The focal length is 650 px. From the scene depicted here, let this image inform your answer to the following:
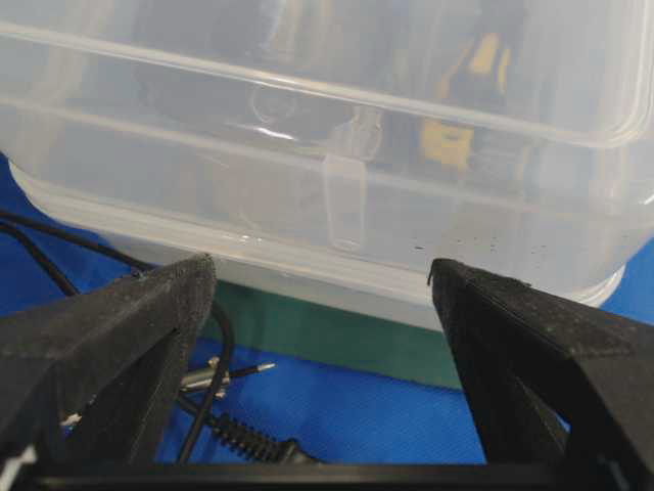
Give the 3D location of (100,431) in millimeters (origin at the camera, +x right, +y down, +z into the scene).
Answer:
(-42, 37, 126)

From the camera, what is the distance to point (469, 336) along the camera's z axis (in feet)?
0.461

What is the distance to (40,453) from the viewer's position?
87 millimetres

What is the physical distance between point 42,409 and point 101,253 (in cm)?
18.6

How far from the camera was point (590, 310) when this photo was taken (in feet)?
0.373

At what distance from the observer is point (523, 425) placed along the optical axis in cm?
12.6

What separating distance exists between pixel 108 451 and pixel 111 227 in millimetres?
101

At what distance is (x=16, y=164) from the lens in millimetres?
208

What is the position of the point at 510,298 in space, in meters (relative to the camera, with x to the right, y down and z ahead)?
(0.036, 0.011, 0.121)

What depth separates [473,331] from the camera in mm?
135

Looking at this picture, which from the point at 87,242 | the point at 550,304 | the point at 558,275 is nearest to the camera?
the point at 550,304

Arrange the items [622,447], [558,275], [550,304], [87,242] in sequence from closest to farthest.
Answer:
[622,447], [550,304], [558,275], [87,242]

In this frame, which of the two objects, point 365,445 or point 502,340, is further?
point 365,445

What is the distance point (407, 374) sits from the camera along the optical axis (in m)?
0.262

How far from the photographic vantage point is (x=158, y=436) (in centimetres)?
13.1

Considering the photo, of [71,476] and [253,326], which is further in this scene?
[253,326]

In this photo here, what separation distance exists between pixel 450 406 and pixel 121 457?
6.56 inches

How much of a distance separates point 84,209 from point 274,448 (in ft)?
0.362

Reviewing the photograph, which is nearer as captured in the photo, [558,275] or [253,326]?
[558,275]

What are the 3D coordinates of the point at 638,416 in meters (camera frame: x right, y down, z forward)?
(0.043, 0.024, 0.087)

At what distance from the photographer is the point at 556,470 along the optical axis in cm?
9.4

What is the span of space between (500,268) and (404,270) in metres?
0.029

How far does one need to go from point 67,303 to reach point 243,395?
0.515 feet
